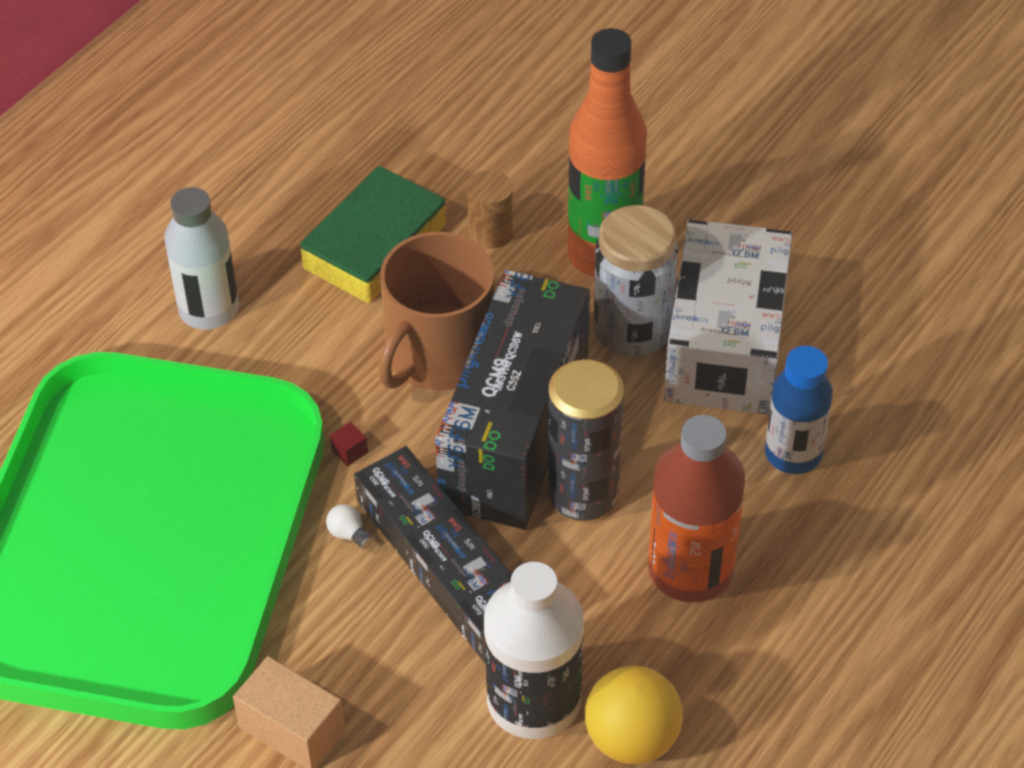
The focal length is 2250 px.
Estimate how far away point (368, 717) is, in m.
1.578
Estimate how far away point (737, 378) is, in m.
1.713
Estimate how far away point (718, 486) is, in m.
1.542
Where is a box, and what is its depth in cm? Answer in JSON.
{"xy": [510, 398], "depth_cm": 164.0}
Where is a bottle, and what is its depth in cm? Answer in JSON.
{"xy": [200, 261], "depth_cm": 173.7}
